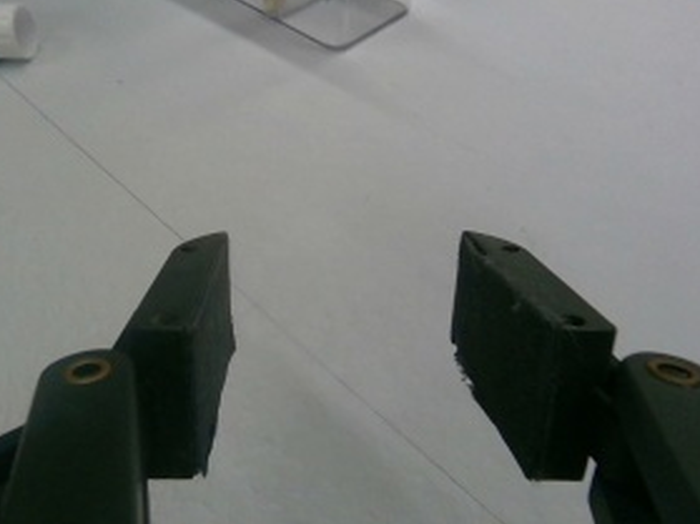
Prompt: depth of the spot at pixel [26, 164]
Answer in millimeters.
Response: Around 207 mm.

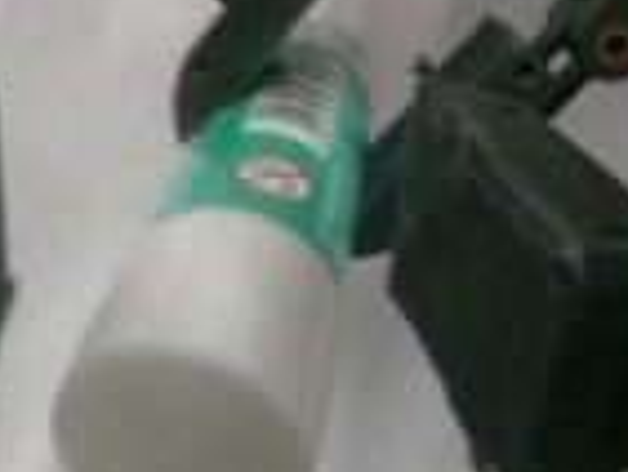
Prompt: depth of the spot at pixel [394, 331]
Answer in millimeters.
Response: Around 195 mm.

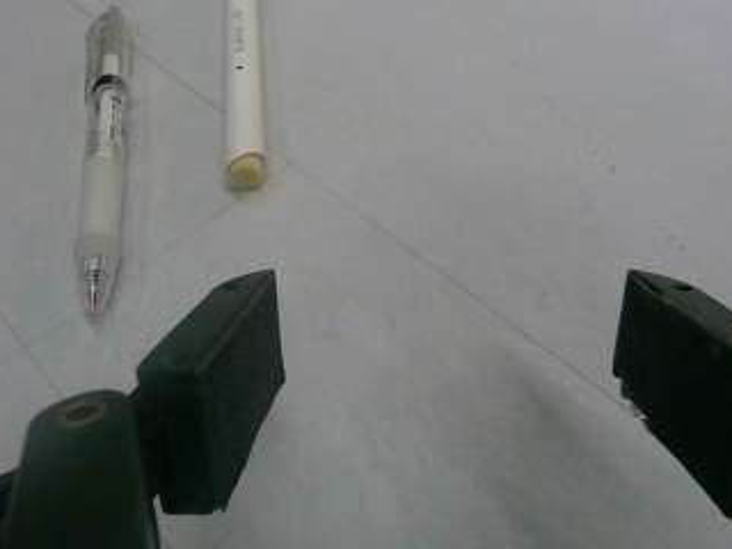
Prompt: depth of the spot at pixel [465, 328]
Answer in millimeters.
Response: Around 134 mm.

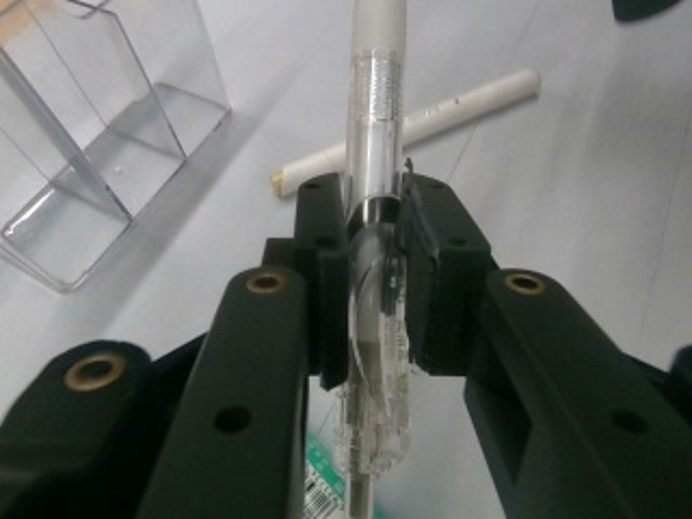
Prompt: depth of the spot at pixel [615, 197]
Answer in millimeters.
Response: Around 211 mm.

